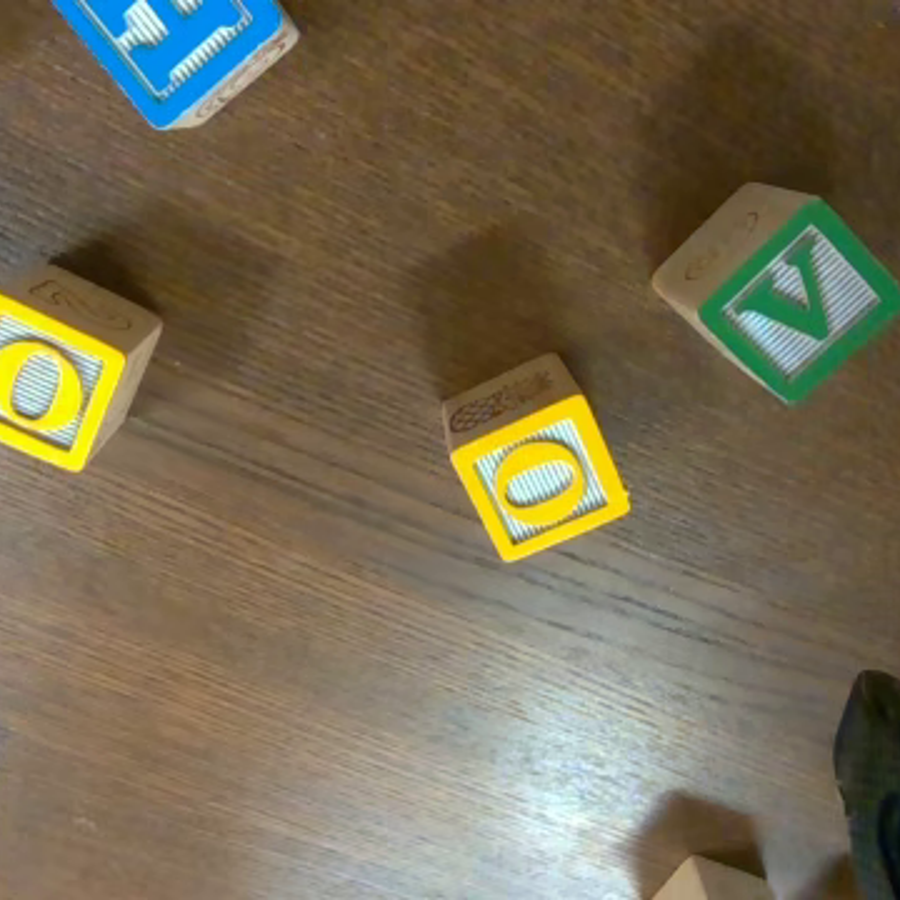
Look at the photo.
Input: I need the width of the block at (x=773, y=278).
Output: 4.0 cm.
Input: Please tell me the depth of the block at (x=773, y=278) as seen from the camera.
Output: 15.3 cm.
